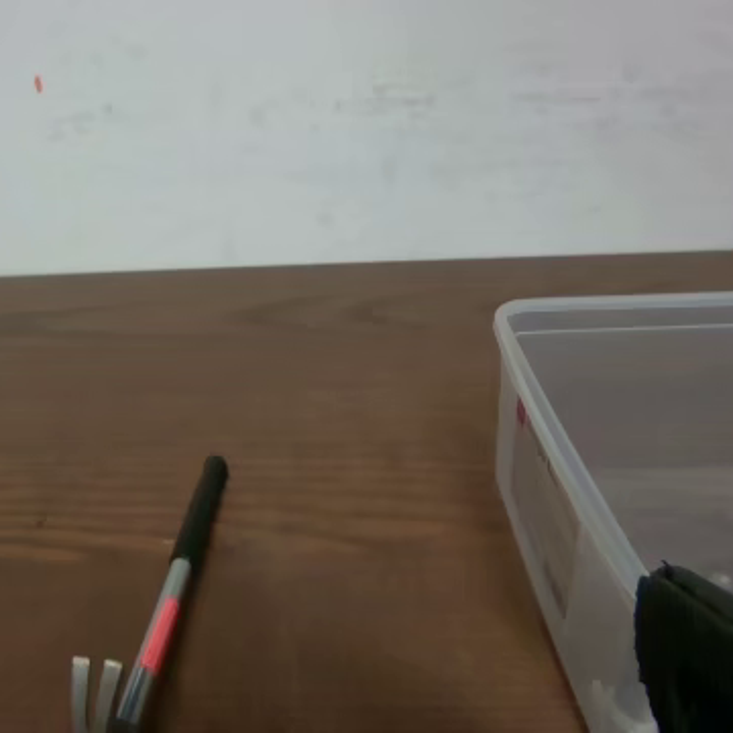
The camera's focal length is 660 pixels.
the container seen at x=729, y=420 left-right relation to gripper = right
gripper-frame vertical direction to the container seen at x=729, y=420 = down
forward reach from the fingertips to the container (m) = 0.23
